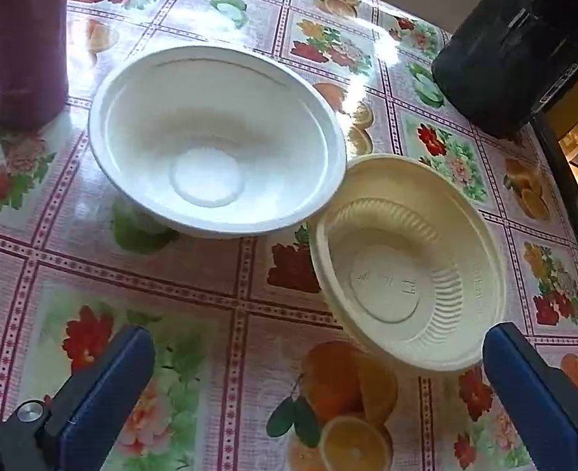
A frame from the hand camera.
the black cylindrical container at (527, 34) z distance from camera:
33cm.
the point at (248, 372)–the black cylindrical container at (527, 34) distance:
43cm.
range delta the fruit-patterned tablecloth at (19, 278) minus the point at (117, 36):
-12cm.
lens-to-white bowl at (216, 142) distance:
27cm.
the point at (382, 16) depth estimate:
48cm.
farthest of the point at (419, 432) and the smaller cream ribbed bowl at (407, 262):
The smaller cream ribbed bowl at (407, 262).
